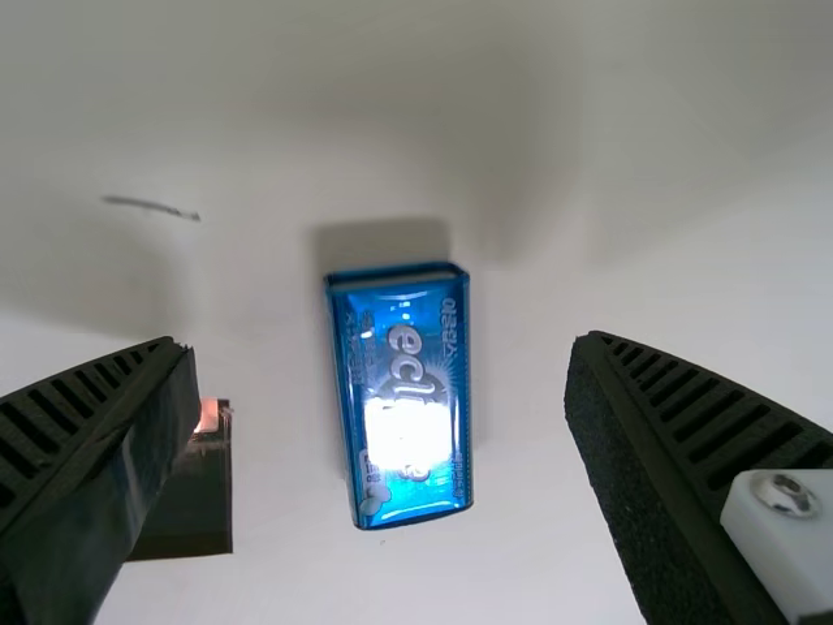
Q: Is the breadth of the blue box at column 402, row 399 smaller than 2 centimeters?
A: no
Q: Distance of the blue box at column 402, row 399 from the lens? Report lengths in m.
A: 0.148
